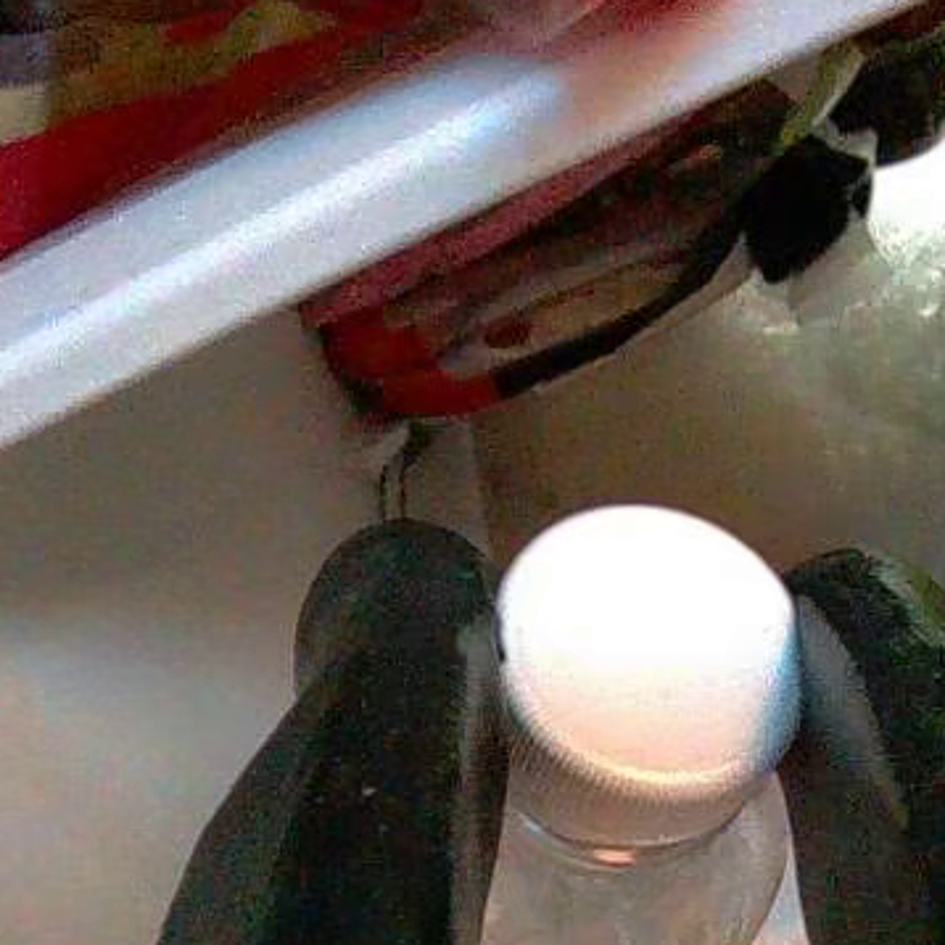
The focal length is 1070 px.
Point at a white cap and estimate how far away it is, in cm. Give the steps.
Pixel: (648, 637)
Opposite edges: (640, 508), (660, 843)
Apparent span = sqrt((660 - 640)^2 + (843 - 508)^2) = 336 px
True span: about 2.9 cm
Distance from the camera = focal length * true span / apparent span = 1070 * 2.9 / 336 = 9.2 cm
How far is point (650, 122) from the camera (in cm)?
14.4
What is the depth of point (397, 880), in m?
0.06
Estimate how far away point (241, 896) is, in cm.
6.1
